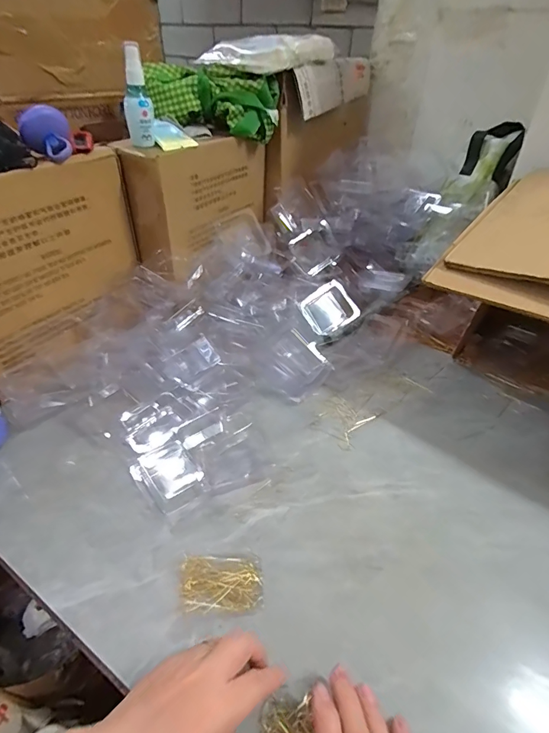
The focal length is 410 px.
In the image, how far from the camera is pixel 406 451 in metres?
0.518

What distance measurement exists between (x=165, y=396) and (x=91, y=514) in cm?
17.1

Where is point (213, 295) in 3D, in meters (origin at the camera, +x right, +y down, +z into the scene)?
(-0.097, -0.113, 0.651)

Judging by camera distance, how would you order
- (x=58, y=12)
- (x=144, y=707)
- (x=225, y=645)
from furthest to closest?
(x=58, y=12)
(x=225, y=645)
(x=144, y=707)

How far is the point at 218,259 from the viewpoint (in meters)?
0.705

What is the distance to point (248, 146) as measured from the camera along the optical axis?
0.737 metres

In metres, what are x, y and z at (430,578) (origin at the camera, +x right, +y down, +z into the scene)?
(0.150, 0.204, 0.396)

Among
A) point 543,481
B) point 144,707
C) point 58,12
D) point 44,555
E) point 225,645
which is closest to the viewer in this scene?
point 144,707

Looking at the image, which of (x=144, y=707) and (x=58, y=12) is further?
(x=58, y=12)

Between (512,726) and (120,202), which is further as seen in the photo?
(120,202)

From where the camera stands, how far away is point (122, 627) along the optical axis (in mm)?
354

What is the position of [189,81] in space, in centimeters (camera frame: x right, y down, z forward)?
(-13.8, -46.4, 67.0)

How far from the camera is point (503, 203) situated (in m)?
0.603

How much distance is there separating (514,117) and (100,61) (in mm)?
781

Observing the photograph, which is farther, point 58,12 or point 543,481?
point 58,12

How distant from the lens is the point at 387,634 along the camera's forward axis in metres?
0.356

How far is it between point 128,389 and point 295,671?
389mm

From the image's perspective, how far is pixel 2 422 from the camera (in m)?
0.499

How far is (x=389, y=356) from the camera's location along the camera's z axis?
672mm

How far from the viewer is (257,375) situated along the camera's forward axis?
0.597m

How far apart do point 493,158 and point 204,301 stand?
24.63 inches

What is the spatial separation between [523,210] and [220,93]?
0.499 meters

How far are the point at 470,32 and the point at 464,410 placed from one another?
0.760 meters
